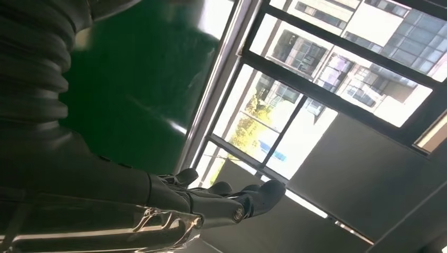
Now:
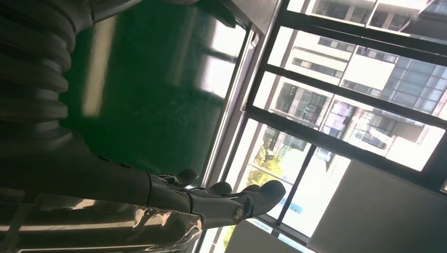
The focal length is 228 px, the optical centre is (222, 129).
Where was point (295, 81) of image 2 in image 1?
[297, 28]
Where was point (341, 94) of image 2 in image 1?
[342, 46]
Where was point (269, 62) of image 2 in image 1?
[271, 3]
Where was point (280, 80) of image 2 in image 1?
[281, 26]
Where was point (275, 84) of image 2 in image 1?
[275, 30]
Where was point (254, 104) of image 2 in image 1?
[250, 49]
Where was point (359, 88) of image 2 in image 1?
[360, 42]
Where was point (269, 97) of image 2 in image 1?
[267, 43]
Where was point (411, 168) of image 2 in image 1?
[393, 124]
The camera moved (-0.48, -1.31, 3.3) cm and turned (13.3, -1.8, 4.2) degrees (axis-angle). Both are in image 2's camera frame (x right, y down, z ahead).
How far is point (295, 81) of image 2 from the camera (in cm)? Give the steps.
Match in image 1: (297, 28)
Lens distortion: small
Without the rotation = (297, 28) rotated by (-13.3, 1.8, -4.2) degrees = (294, 81)
Shift in x = 294 - 295 = -1 px, too small to triangulate
Estimated depth ~ 293.2 cm
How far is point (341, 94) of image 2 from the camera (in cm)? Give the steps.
Match in image 1: (342, 46)
Lens distortion: small
Without the rotation = (342, 46) rotated by (-13.3, 1.8, -4.2) degrees = (340, 93)
Shift in x = 340 - 341 = -1 px, too small to triangulate
Estimated depth ~ 272.5 cm
